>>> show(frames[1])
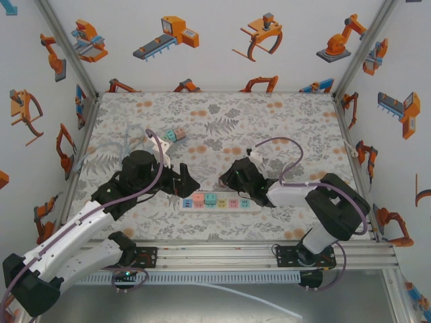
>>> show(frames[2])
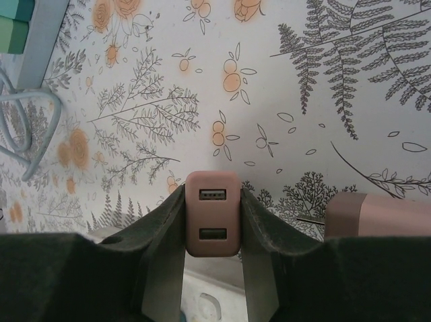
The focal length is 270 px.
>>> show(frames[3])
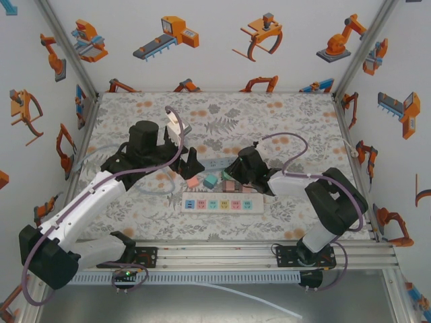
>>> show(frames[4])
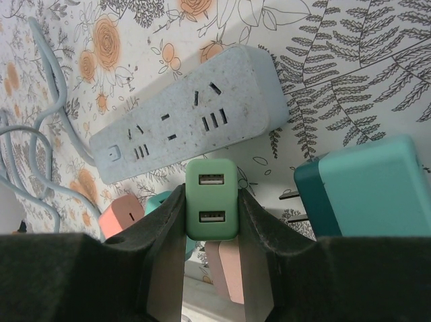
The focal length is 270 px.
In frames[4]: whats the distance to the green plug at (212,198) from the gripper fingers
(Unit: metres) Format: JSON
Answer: {"answer_m": 0.02}
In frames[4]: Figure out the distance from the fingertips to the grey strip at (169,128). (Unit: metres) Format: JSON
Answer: {"answer_m": 0.05}
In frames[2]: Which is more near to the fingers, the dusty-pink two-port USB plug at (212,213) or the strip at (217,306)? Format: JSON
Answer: {"answer": "dusty-pink two-port USB plug"}
